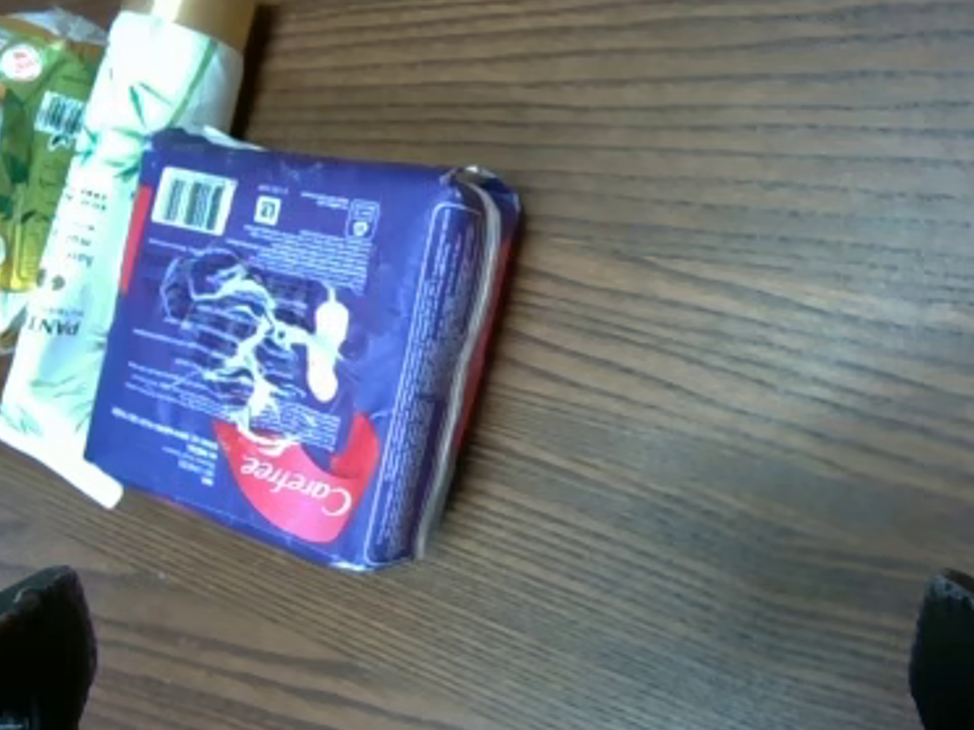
What is the depth value of the purple packet at (310,265)? [cm]
=> around 25.8 centimetres
The green packet at (43,48) closer than 80 centimetres to the fingertips?
=> yes
If the end effector travels 12 centimetres straight along where it's pointed, does it stop short of the small barcode at (195,194)?
=> yes
Do I correct left or right to get aligned with the purple packet at (310,265)?
=> left
side-to-side offset of the small barcode at (195,194) from fingertips
[cm]
=> 10.0 centimetres to the left
